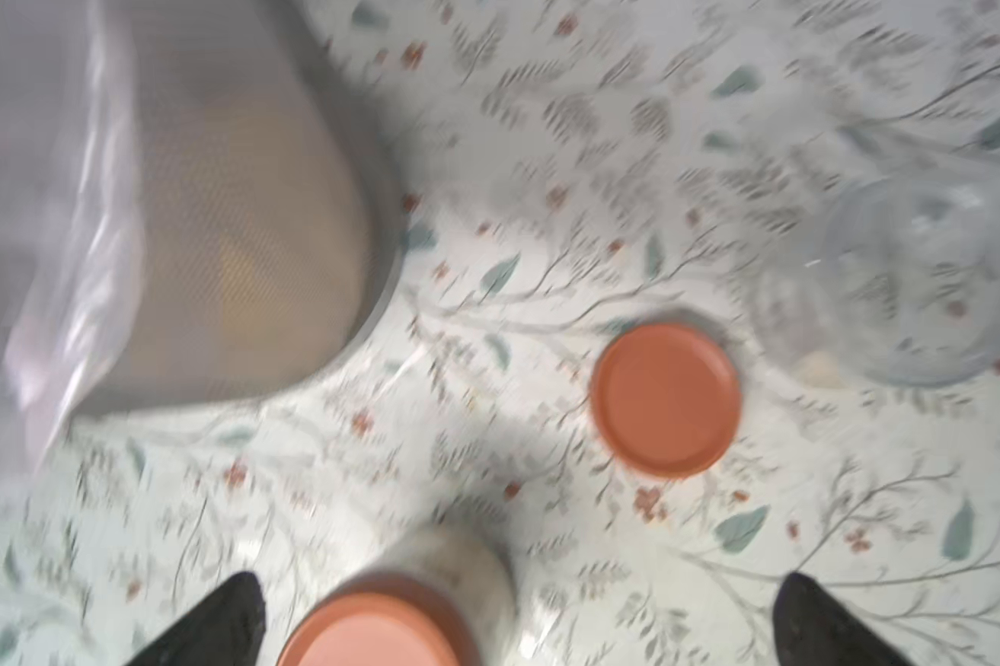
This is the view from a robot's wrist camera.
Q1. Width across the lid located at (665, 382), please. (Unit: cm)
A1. 8.1 cm

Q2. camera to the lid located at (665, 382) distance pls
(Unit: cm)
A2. 28.8 cm

